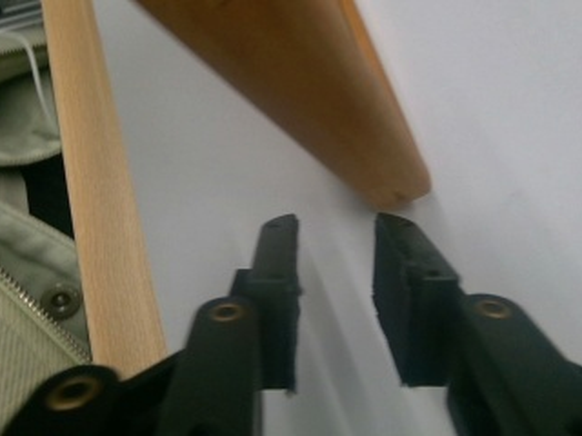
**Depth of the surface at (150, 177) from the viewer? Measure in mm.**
~160 mm

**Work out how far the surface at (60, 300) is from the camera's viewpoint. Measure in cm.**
~20 cm

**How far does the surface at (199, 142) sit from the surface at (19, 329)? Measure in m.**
~0.11 m

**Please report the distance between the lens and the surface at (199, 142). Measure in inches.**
~6 in

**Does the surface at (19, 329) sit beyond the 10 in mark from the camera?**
no

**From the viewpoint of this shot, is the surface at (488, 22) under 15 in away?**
yes

